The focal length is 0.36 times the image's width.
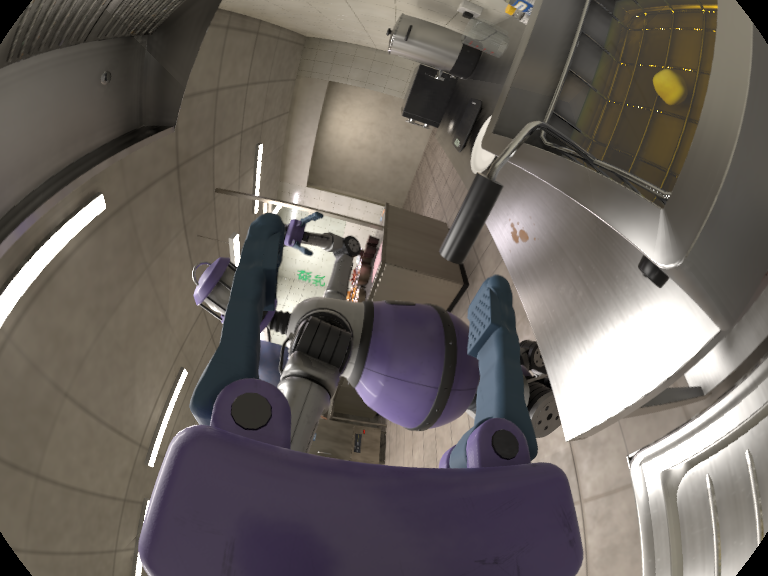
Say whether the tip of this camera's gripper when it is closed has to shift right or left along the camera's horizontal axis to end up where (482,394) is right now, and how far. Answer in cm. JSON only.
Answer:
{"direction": "right", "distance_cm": 3.6}

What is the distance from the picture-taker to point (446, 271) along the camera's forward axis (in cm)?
253.1

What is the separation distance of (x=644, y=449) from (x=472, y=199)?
0.988 feet

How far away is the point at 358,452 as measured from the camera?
3484 mm

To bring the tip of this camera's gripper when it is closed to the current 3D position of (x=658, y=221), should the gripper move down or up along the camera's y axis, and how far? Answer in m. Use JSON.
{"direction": "up", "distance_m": 0.017}

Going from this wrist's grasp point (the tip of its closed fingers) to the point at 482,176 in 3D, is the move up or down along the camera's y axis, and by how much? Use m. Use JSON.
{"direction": "up", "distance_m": 0.066}

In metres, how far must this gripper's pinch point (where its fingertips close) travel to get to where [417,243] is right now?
2.653

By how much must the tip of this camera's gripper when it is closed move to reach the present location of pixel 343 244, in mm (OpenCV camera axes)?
(-165, -166, 962)

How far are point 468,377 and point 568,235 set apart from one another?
38.7cm

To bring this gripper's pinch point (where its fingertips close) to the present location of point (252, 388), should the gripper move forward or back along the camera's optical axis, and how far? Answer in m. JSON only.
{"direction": "back", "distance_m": 0.081}

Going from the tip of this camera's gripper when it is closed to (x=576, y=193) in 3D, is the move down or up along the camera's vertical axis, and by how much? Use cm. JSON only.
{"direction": "up", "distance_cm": 4.3}

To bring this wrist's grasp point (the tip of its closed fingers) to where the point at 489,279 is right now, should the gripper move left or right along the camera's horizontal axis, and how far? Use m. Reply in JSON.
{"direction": "right", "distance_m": 0.053}

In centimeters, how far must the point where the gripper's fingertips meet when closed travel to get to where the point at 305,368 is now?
29.4

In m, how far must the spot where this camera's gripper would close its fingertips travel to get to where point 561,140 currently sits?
0.162

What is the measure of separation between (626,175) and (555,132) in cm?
5.9

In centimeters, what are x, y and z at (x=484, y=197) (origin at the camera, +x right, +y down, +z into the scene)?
(6.9, -6.3, 17.4)

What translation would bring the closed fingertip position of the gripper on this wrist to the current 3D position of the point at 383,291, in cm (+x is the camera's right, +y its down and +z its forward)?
(-0.5, 4.3, 241.9)

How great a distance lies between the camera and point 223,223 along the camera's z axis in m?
2.905

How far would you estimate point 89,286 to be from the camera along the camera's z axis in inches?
39.00

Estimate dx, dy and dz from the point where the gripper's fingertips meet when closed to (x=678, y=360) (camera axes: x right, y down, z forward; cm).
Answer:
(28.4, 8.1, 1.2)
